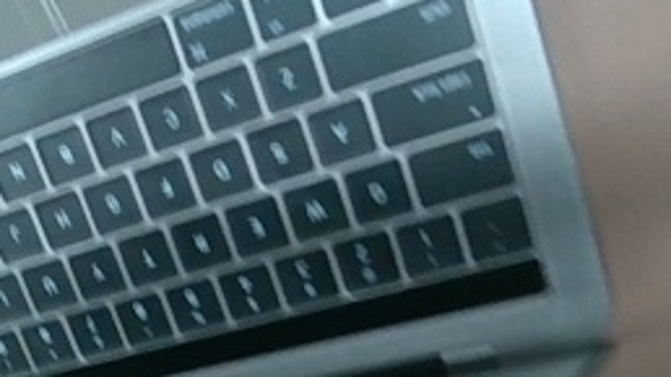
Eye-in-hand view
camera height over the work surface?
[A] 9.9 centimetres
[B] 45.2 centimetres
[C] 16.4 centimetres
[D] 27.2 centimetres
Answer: [D]
